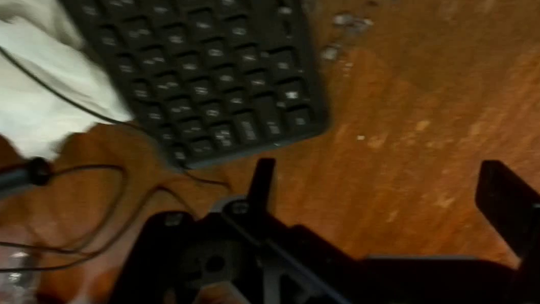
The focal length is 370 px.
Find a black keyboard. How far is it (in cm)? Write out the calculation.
Location: (187, 15)
Opposite edges: (99, 60), (301, 11)
Apparent size = sqrt((301 - 99)^2 + (60 - 11)^2) = 208 px
Physical size: about 12.8 cm
Depth = focal length * physical size / apparent size = 370 * 12.8 / 208 = 22.8 cm
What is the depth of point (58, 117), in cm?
25.2
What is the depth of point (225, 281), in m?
0.118
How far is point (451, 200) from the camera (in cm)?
37.6
